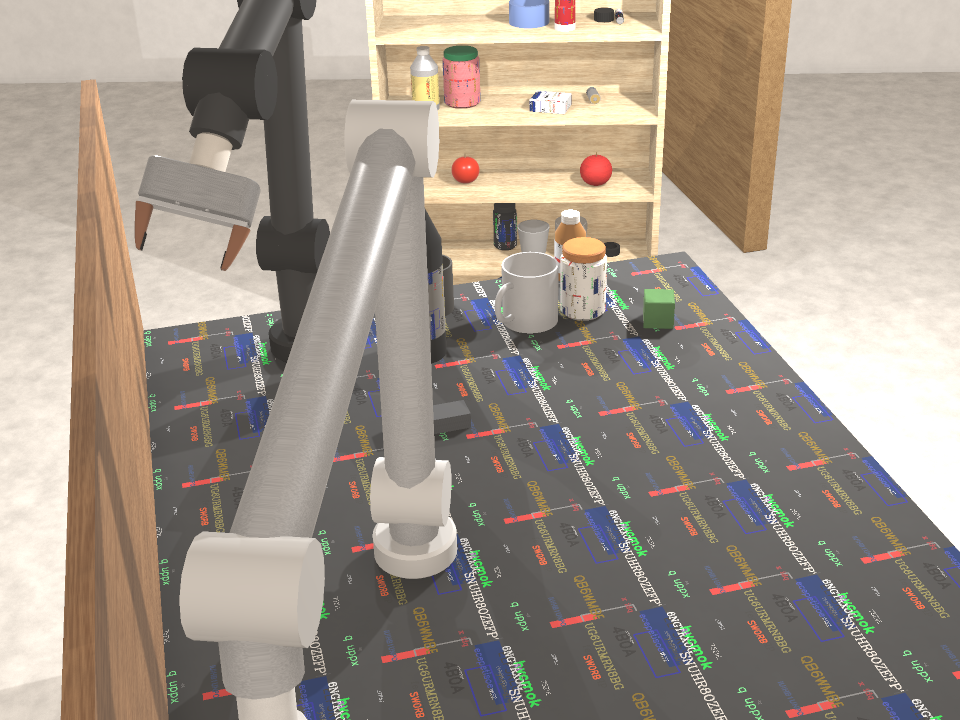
Question: Could you work out the distance between the point at (x=505, y=563) and the mug at (x=528, y=292) in meters?
Answer: Estimated: 0.54 metres.

Question: What's the range from the camera to the block at (x=658, y=308) in meters?
Answer: It's 1.92 metres away.

Question: From where this photo was taken, how far away is the mug at (x=528, y=292) in meters?
Answer: Maybe 1.90 metres.

